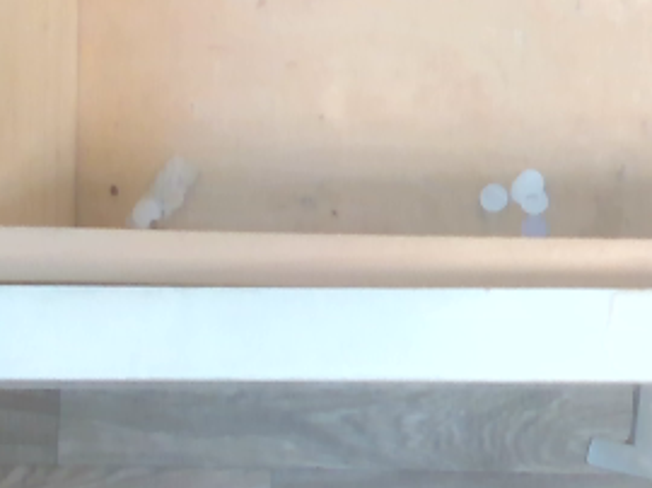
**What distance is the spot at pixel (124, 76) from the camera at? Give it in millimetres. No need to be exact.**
425

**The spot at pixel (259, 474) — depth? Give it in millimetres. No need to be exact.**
1134

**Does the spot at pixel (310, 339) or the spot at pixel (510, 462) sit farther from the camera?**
spot at pixel (510, 462)

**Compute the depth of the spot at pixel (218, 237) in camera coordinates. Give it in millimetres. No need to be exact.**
328

